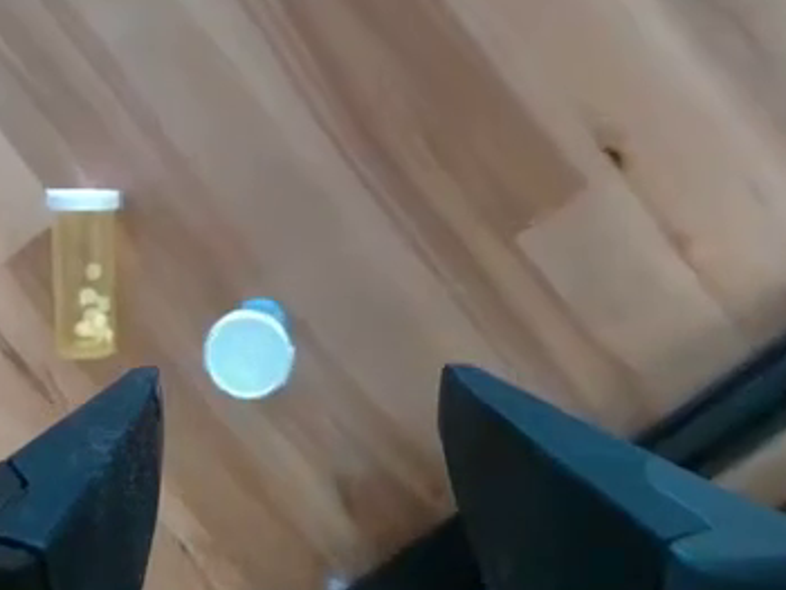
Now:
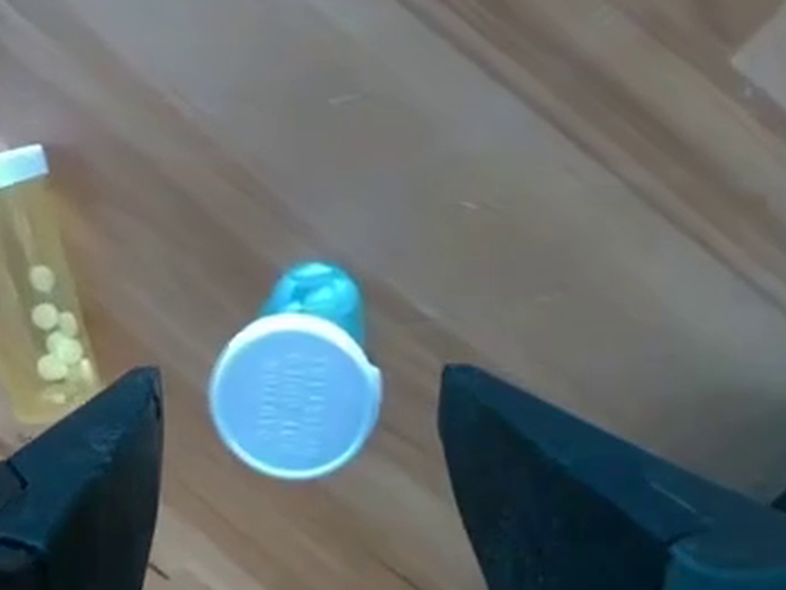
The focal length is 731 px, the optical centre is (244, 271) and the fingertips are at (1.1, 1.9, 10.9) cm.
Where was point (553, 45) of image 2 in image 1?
[423, 205]
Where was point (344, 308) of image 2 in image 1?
[280, 319]
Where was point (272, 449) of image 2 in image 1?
[233, 380]
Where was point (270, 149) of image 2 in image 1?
[253, 224]
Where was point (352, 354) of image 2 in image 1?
[282, 337]
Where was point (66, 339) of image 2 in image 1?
[99, 314]
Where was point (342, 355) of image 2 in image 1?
[277, 337]
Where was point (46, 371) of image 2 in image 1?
[80, 331]
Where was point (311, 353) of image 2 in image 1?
[261, 333]
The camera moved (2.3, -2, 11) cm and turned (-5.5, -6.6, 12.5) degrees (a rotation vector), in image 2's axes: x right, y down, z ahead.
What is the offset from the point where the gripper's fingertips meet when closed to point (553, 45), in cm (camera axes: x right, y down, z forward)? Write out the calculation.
Same point in image 1: (423, 205)
Lens distortion: small
Corrected for the turn = (423, 205) rotated by (5.5, 6.6, -12.5) degrees = (491, 81)
Disparity in x = 491 - 553 = -62 px
Pixels from centre = 491 - 244 = 247 px
Depth = (focal length * move right - pixels from centre * move ahead) / disparity = (731 * 2.3 - 247 * 11) / (-62) = (1681.3 - 2717) / (-62) = -1035.7 / (-62) = 16.7 cm
Right of the camera = (x - centre x) * depth / focal length = (553 - 244) * 16.7 / 731 = 7.1 cm
Down from the camera = (y - centre y) * depth / focal length = (45 - 271) * 16.7 / 731 = -5.2 cm
From the fingertips = (right, down, depth) - fingertips = (7.1, -5.2, 16.7) - (1.1, 1.9, 10.9) = (6.0, -7.1, 5.8) cm
Between the fingers? no
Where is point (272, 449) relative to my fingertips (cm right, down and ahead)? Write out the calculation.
Same point in image 1: (233, 380)
Lens distortion: small
Corrected for the turn = (233, 380) rotated by (5.5, 6.6, -12.5) degrees = (333, 301)
Disparity in y = 301 - 449 = -148 px
Pixels from centre = 301 - 271 = 30 px
Depth = (focal length * move down - pixels from centre * move ahead) / disparity = (731 * (-2) - 30 * 11) / (-148) = (-1462 - 330) / (-148) = -1792 / (-148) = 12.1 cm
Right of the camera = (x - centre x) * depth / focal length = (272 - 244) * 12.1 / 731 = 0.5 cm
Down from the camera = (y - centre y) * depth / focal length = (449 - 271) * 12.1 / 731 = 2.9 cm
From the fingertips = (right, down, depth) - fingertips = (0.5, 2.9, 12.1) - (1.1, 1.9, 10.9) = (-0.6, 1.0, 1.2) cm
Between the fingers? maybe
